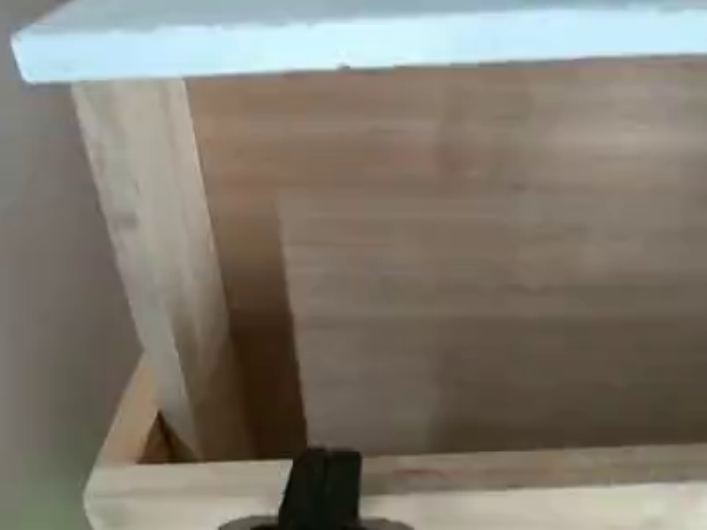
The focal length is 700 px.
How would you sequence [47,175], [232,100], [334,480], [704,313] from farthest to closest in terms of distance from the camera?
[47,175]
[704,313]
[232,100]
[334,480]

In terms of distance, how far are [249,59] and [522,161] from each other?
0.336 feet

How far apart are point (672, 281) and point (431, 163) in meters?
0.083

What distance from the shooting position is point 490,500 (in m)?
0.162

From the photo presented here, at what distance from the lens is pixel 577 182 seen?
19.4 cm

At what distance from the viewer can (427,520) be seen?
6.51 inches

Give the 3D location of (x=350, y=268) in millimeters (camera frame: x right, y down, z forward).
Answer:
(-1, 1, 213)

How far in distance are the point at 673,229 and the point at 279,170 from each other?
11.6 cm

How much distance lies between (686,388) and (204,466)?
156 mm

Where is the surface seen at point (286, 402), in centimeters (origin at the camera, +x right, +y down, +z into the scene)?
(-2.3, 4.7, 23.7)

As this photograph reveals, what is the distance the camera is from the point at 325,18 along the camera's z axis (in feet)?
0.363

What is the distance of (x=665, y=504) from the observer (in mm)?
162

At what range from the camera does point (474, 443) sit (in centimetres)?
23.9

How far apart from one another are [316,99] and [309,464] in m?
0.095

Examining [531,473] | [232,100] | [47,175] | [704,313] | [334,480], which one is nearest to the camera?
[334,480]

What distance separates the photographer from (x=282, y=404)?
237 millimetres

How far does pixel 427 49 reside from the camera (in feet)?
0.359

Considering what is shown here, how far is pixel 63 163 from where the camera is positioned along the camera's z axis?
0.340 meters

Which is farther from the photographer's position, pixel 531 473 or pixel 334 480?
pixel 531 473

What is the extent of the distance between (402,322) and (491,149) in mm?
62

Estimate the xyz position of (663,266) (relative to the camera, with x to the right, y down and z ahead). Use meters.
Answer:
(0.093, 0.000, 0.206)

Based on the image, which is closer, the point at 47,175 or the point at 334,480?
the point at 334,480

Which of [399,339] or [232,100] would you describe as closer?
[232,100]
